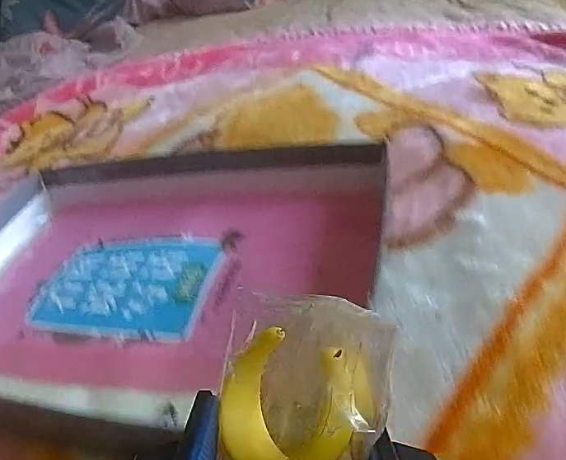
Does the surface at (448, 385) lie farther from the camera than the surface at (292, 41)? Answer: No
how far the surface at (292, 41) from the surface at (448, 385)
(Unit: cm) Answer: 63.2 centimeters
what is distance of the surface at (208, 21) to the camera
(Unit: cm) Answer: 111.8 centimeters
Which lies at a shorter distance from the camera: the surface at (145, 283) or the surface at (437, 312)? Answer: The surface at (437, 312)
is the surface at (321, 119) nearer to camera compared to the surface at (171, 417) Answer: No
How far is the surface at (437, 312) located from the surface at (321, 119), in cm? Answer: 26.9 centimeters
